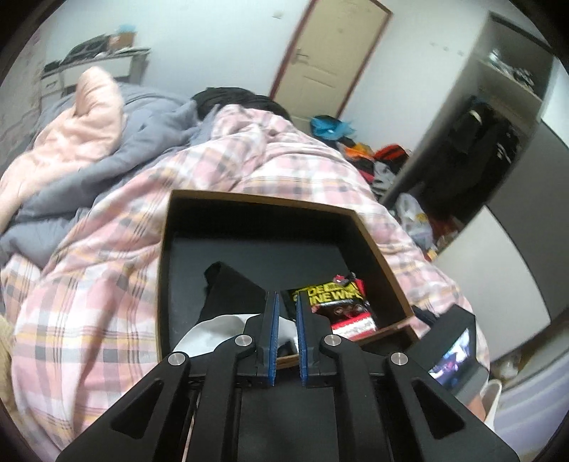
Operator: closest to cam between the brown box at 372,245 and the surface at 440,145? Not visible? Then just say "not visible".
Robot: the brown box at 372,245
